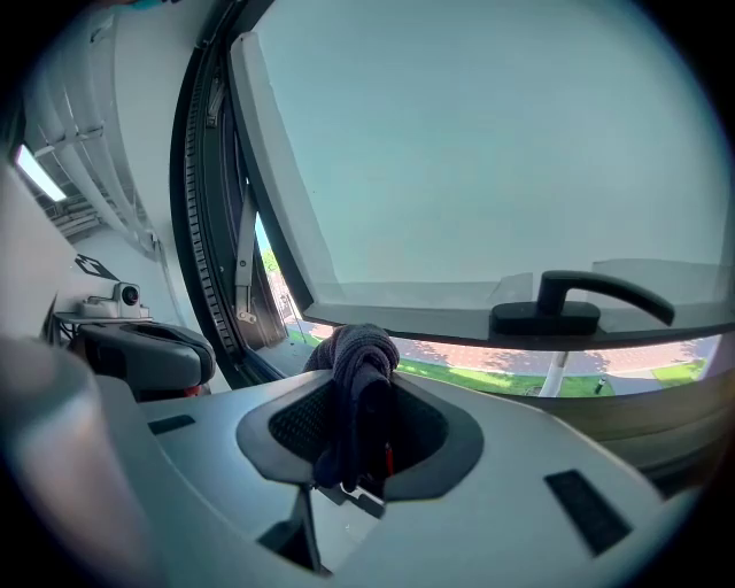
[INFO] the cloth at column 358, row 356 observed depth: 0.087 m.
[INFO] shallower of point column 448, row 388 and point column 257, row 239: Point column 448, row 388.
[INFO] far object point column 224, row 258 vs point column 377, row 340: Point column 224, row 258.
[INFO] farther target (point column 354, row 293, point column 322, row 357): Point column 354, row 293.
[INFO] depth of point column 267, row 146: 0.257 m.
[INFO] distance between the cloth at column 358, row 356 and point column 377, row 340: 0.014 m.
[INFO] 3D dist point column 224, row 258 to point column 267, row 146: 0.235 m.
